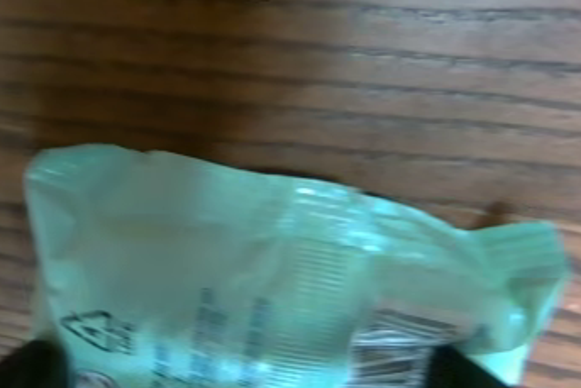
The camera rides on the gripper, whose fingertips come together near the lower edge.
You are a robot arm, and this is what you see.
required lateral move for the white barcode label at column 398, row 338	Right
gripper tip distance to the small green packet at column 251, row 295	0.017 m
